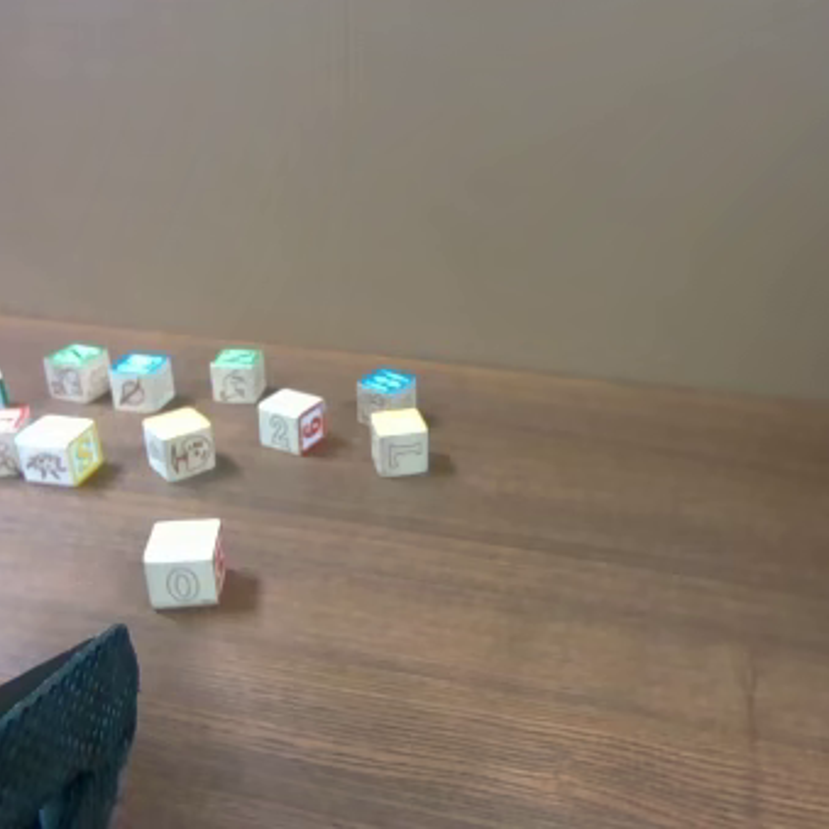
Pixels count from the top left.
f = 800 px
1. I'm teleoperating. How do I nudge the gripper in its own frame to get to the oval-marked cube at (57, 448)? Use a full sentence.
In the end effector's own frame, reaching the oval-marked cube at (57, 448) takes a move of 26.4 centimeters left, 14.6 centimeters down and 31.7 centimeters forward.
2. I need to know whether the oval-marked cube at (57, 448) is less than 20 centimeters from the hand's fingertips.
No.
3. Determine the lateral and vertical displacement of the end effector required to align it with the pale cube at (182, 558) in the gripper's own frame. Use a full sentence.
The sideways and vertical offset from the gripper's axis to the pale cube at (182, 558) is 15.5 centimeters left and 14.9 centimeters down.
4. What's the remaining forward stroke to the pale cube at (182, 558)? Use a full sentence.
In the pointing direction, the distance still to close between the jaws and the pale cube at (182, 558) is 22.1 centimeters.
